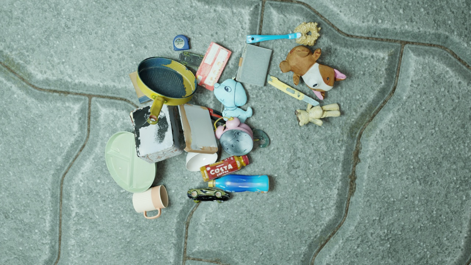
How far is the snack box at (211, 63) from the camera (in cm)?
116.9
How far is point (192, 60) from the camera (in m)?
1.161
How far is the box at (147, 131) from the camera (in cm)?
119.8
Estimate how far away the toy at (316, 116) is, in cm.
117.8
